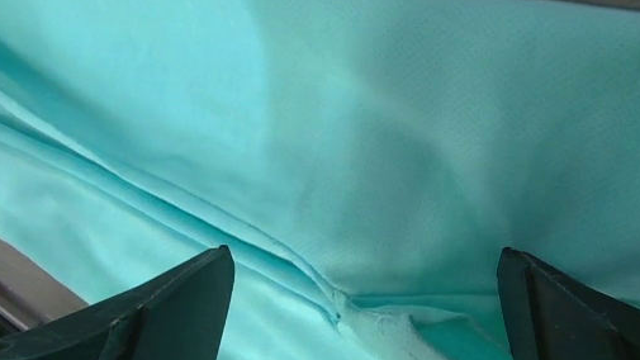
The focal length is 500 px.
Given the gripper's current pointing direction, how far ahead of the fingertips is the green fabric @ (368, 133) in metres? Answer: 0.04
